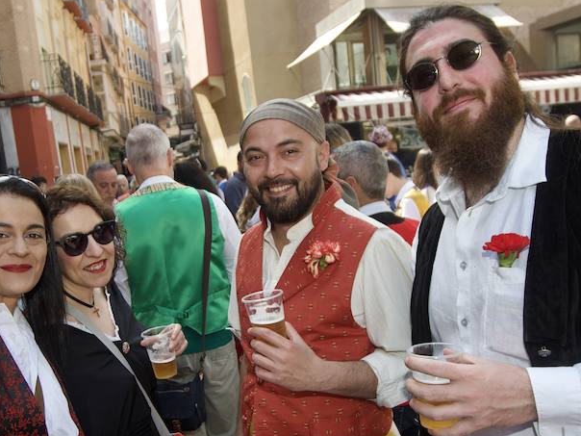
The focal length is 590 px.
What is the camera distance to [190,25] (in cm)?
2671

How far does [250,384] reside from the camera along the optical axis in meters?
2.26

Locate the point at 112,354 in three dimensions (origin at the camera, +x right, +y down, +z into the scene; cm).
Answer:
(-66, 51, 205)

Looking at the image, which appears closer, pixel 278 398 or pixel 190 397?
pixel 278 398

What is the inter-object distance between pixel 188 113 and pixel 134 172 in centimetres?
4746

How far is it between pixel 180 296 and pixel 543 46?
69.2 feet

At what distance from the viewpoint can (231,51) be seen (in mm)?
24492

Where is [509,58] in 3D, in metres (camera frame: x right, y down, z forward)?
(0.58, -0.42, 1.75)

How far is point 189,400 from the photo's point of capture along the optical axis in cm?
309

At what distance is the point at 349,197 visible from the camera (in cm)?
396

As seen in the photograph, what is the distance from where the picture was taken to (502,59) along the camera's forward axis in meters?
1.72

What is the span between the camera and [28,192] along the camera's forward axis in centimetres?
185

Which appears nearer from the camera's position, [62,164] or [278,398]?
[278,398]

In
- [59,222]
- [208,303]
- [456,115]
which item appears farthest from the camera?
[208,303]

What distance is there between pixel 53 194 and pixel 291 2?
21.4 meters

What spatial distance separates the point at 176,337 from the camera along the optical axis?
2.53m

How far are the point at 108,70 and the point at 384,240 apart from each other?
38.1 m

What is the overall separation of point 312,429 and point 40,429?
2.99 ft

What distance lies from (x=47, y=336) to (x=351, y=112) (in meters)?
13.5

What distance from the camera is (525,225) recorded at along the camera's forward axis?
4.93 ft

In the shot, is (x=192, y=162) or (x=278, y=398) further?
(x=192, y=162)

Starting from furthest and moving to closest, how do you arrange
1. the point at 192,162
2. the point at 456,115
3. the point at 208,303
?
the point at 192,162 → the point at 208,303 → the point at 456,115

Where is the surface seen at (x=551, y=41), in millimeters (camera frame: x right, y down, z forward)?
(8435, -5658, 21640)
